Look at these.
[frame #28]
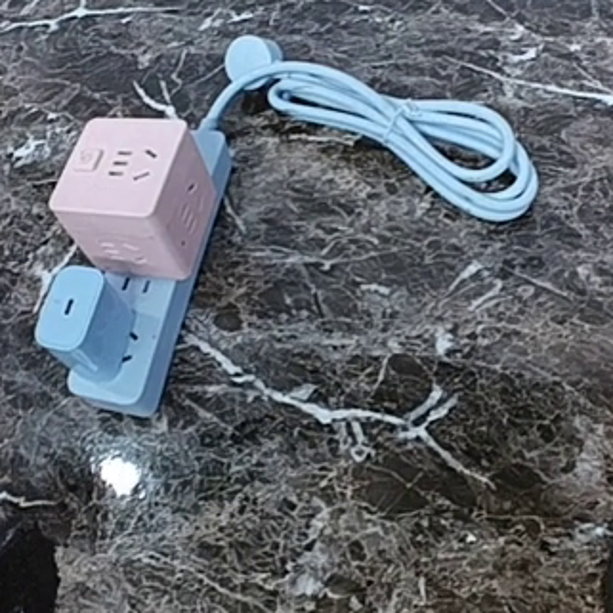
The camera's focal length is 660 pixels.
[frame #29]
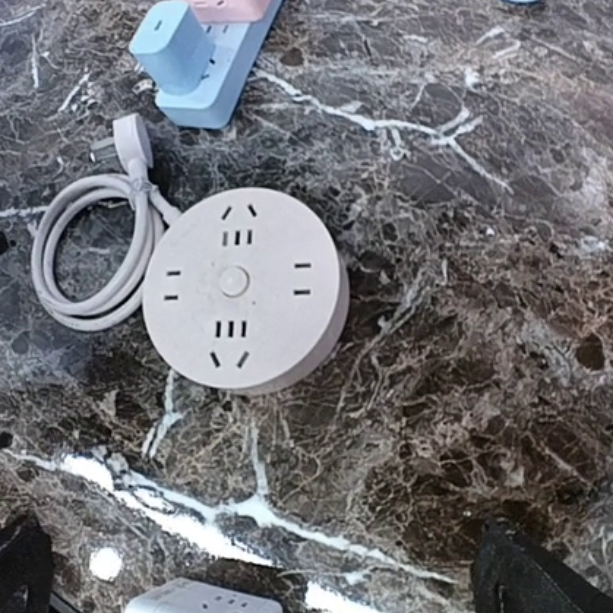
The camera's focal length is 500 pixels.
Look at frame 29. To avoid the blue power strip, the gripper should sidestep right.
